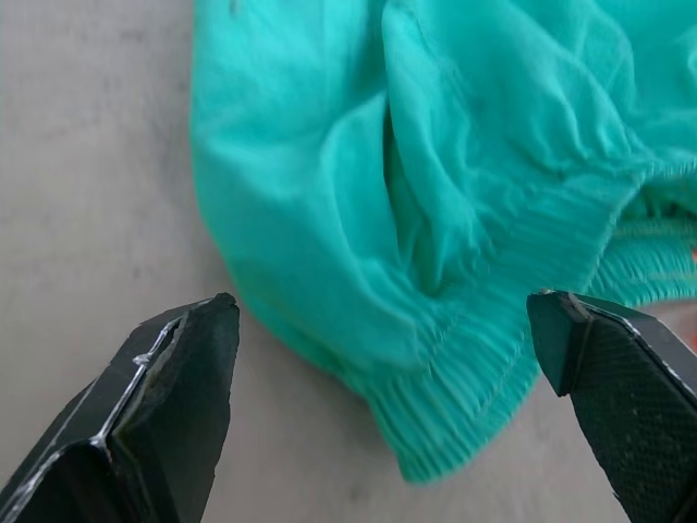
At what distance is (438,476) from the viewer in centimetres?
10.5

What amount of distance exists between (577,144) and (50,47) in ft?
0.59

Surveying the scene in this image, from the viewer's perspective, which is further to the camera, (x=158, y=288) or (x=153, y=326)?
(x=158, y=288)

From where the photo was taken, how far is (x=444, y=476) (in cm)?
10.7

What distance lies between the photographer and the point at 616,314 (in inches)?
3.04

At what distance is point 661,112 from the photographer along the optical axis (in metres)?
0.15

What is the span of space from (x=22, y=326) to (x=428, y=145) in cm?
11.8

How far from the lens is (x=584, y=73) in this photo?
0.14 m

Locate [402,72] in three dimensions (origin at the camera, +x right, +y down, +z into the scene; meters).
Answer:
(0.015, -0.053, 0.120)

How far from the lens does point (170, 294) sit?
11.8cm

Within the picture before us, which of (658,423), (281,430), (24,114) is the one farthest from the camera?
(24,114)

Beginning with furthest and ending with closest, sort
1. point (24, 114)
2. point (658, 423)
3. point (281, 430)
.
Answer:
1. point (24, 114)
2. point (281, 430)
3. point (658, 423)

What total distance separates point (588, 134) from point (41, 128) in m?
0.18

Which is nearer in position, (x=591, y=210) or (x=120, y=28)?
(x=591, y=210)

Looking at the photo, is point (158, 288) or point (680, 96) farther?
point (680, 96)

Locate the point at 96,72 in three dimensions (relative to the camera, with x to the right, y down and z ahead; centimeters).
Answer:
(-8.8, -6.5, 14.5)

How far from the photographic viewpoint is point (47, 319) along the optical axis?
11.1 cm

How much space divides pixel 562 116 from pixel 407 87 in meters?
0.05

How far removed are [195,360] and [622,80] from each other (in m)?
0.17

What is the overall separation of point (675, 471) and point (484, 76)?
115mm

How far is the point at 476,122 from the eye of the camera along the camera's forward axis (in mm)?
133

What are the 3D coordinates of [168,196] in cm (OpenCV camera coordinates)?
(-5.5, -1.9, 12.9)

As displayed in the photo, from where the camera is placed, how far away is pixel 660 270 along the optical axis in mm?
137
